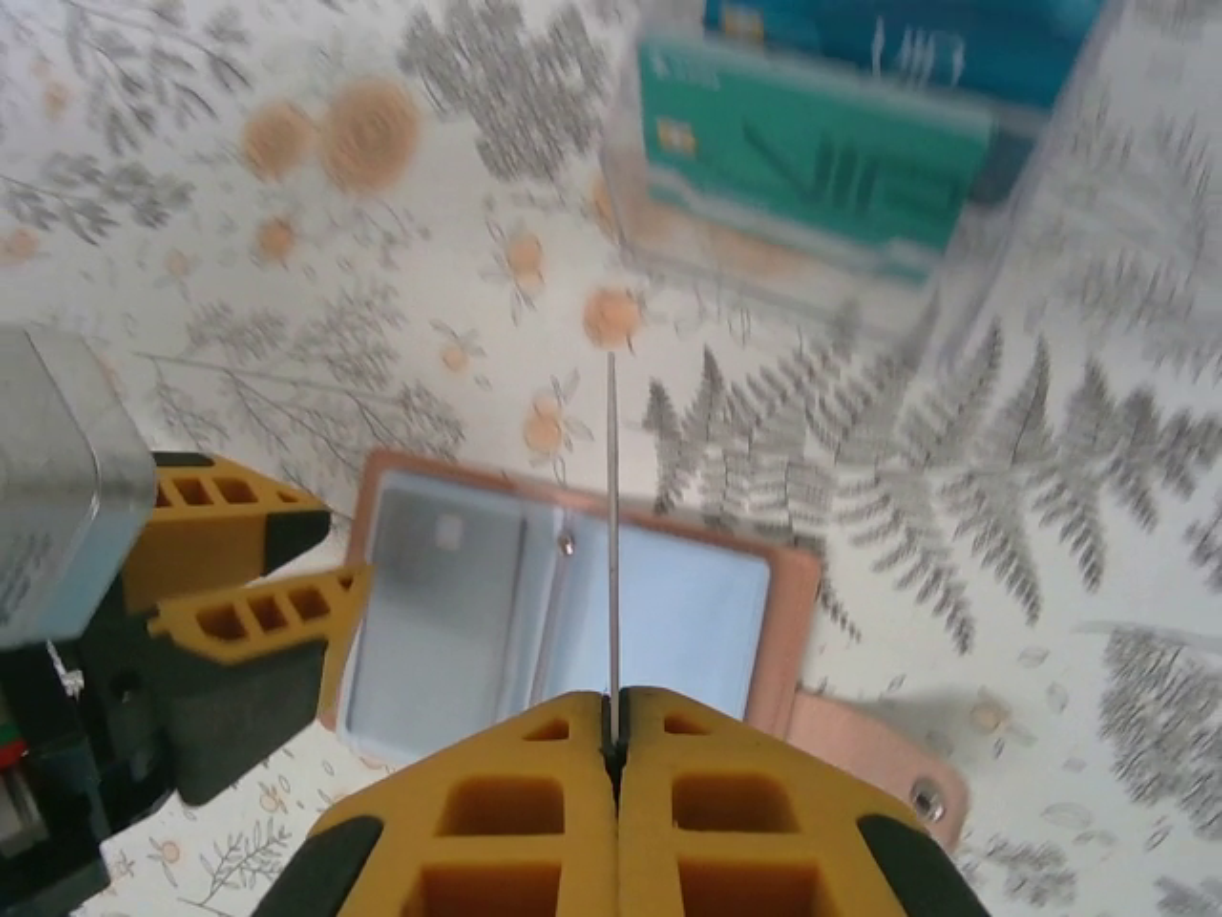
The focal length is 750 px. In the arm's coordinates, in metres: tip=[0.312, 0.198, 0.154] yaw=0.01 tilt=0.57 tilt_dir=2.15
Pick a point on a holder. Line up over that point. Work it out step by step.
Holder: pixel (669, 612)
Going straight down, the gripper lands at: (770, 577)
Error right in the picture ≈ -0.031 m
Error up in the picture ≈ -0.012 m
Picture right, in the arm's axes = (cos(yaw), sin(yaw)) = (cos(0.01), sin(0.01)) = (1.000, 0.010)
Picture up, in the arm's axes = (-sin(yaw), cos(yaw)) = (-0.010, 1.000)
Move = error right * picture right + error up * picture up = -0.031 * (1.000, 0.010) + (-0.012) * (-0.010, 1.000) = (-0.031, -0.012) m
Goal = tip + move = (0.312, 0.198) + (-0.031, -0.012) = (0.281, 0.186) m
Distance to move = sqrt((-0.031)^2 + (-0.012)^2) = 0.033 m
Lined up to begin with (within 0.02 m)? 0.033 >= 0.02, so no
